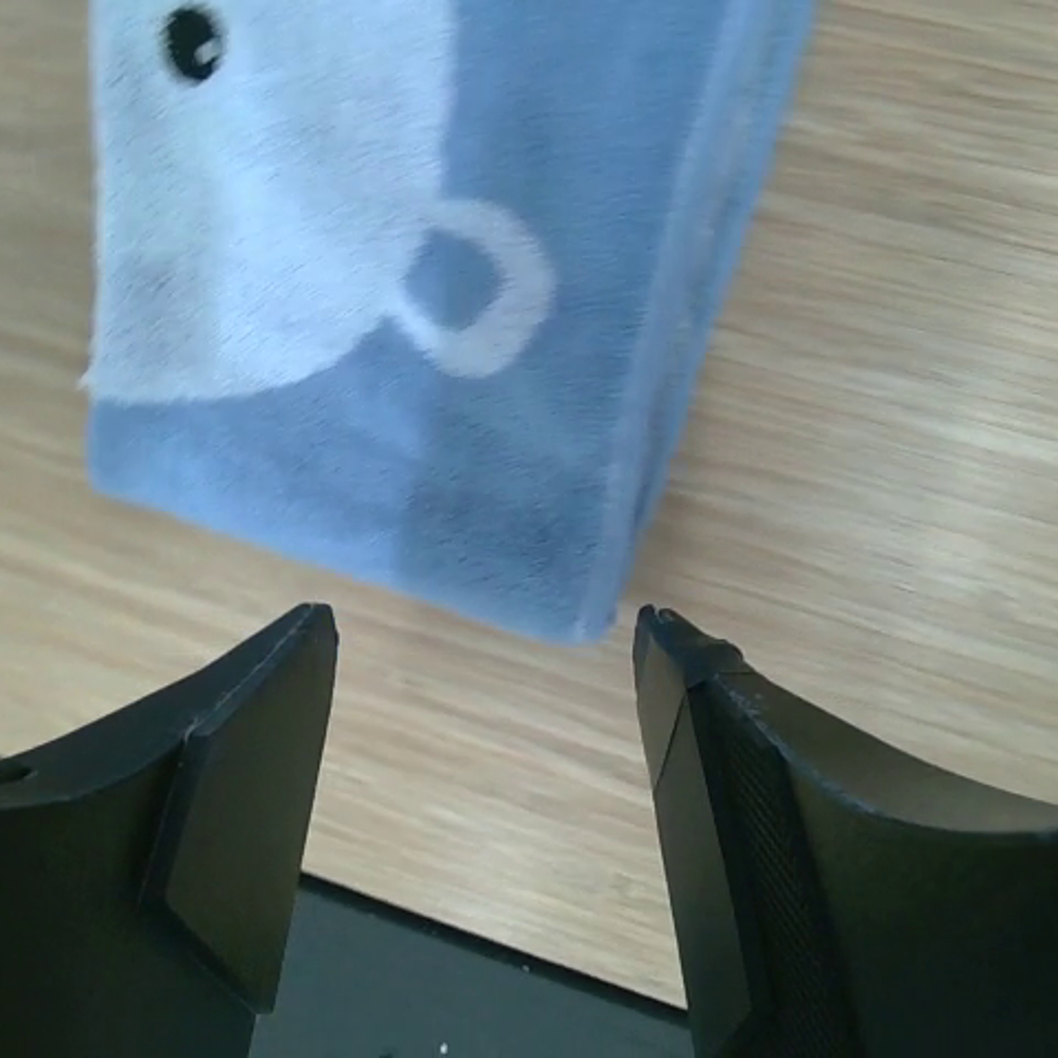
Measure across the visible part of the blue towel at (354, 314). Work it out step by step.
Real size ≈ 13.5 cm
Edge pixels: (94, 309), (712, 321)
Size in pixels = √((712 - 94)² + (321 - 309)²) = 618 px
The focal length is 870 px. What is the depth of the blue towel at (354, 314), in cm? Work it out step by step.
Depth = focal length · real size / size in pixels = 870 · 13.5 / 618 = 19.0 cm
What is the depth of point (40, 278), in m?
0.215
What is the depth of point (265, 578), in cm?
22.3
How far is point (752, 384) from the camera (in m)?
0.185
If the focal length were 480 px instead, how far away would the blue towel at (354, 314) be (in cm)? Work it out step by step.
Depth = focal length · real size / size in pixels = 480 · 13.5 / 618 = 10.5 cm
